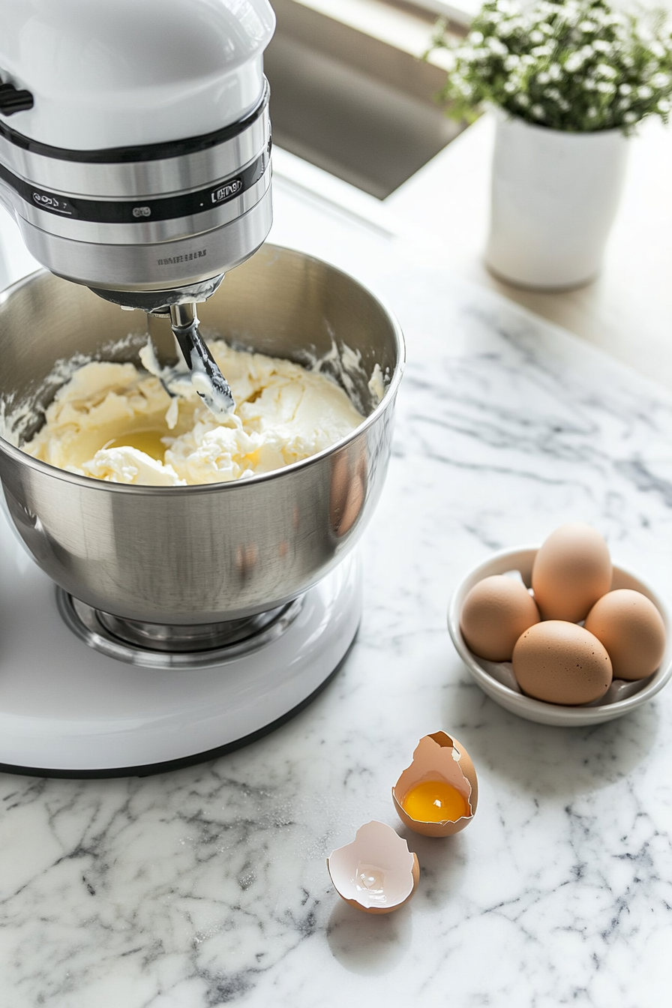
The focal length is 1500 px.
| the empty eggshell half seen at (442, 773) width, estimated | 3.8 centimetres |
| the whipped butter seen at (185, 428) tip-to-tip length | 18.7 centimetres |
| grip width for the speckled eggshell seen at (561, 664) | 4.1 centimetres |
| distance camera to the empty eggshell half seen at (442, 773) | 71.9 centimetres |
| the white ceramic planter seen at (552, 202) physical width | 10.7 centimetres |
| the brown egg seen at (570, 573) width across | 4.2 centimetres |
